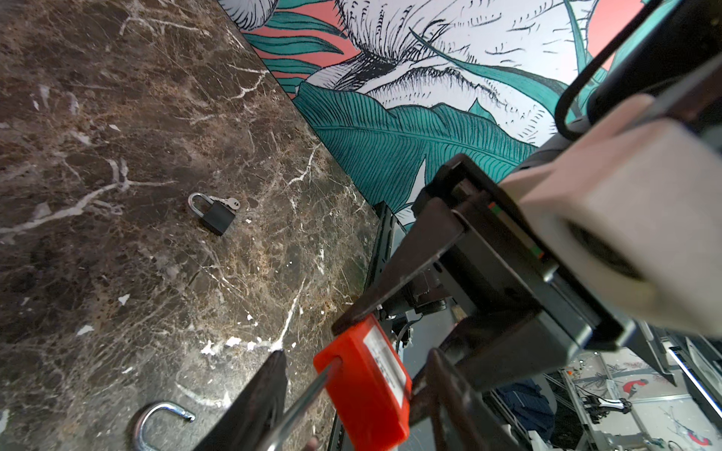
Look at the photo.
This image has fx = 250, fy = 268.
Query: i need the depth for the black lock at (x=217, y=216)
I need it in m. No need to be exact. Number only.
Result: 0.29
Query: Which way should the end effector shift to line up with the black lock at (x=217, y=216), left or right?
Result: left
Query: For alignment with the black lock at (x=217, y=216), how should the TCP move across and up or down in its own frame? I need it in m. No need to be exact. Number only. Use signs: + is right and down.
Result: -0.15, 0.04
